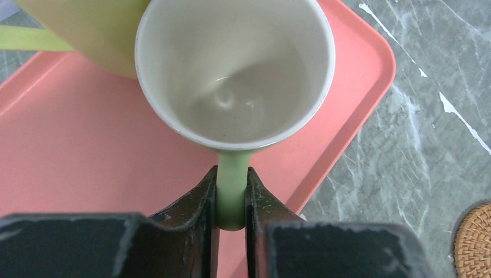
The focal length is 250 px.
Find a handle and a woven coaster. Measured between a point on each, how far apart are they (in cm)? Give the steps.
Handle: at (19, 37), depth ≈ 13.3 cm
Woven coaster: at (473, 234), depth ≈ 21.1 cm
Offset in the image plane ≈ 34.4 cm
Depth offset = 21.1 - 13.3 = 7.8 cm
Total distance = √(offset in the image plane² + depth offset²) = √(34.4² + 7.8²) = 35.3 cm
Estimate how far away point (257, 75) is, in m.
0.153
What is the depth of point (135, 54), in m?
0.096
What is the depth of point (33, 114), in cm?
18.1
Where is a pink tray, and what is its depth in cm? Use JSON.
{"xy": [94, 157], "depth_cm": 18.3}
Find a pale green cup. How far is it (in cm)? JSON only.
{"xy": [234, 57], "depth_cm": 14.8}
